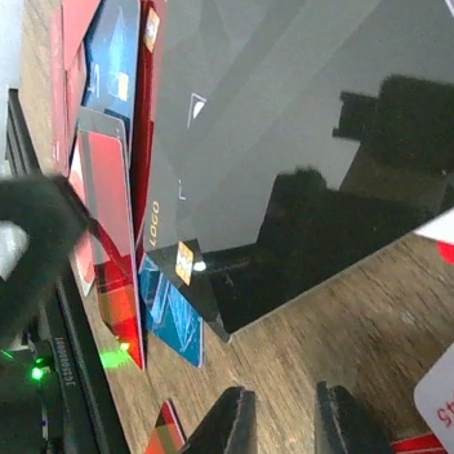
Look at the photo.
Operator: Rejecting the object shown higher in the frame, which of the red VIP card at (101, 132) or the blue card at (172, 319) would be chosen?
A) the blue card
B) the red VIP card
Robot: A) the blue card
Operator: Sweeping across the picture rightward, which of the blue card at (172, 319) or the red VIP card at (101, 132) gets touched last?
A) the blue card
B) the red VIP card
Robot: A) the blue card
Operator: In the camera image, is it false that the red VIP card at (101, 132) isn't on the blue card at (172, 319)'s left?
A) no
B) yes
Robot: B) yes
